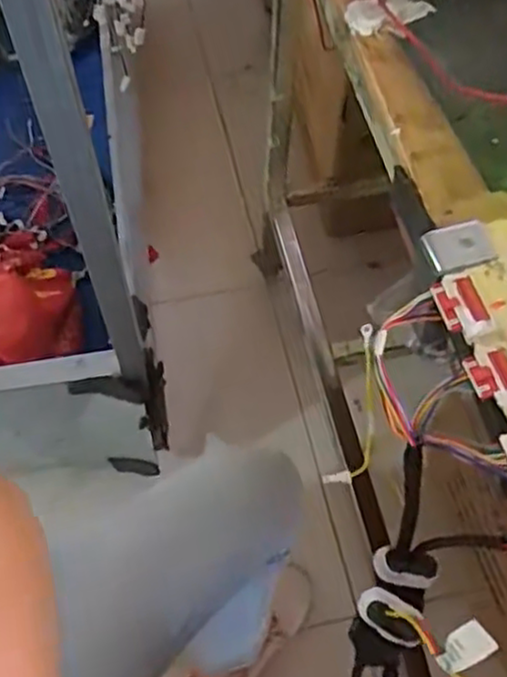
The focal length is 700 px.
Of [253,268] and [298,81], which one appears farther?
[253,268]

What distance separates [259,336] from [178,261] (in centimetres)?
22.0

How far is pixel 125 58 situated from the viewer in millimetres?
1277

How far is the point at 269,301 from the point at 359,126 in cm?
41.8

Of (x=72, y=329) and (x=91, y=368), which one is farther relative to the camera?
(x=72, y=329)

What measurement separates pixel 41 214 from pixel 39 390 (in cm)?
55.3

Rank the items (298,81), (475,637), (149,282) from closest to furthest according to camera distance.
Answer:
(475,637)
(298,81)
(149,282)

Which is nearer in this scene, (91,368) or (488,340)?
(488,340)

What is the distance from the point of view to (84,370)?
871 mm

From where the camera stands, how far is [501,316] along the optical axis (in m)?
0.407

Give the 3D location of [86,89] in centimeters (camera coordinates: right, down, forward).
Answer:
(-34.7, -51.8, 140.5)

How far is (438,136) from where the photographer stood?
507mm

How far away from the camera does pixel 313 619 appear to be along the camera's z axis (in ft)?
3.504

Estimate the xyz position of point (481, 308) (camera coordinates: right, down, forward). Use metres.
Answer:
(0.133, -0.019, 0.411)

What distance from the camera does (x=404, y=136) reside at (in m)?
0.527

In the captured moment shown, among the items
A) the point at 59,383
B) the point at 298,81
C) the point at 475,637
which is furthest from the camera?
the point at 298,81

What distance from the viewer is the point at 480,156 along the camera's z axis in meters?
0.498

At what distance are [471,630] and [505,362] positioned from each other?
141 mm

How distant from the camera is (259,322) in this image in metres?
1.387

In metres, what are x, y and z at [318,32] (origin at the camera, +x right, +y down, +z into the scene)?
(0.088, -0.421, 0.930)

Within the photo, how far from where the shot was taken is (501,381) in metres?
0.386

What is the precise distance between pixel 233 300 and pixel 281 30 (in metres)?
0.589

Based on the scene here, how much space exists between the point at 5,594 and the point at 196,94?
46.81 inches
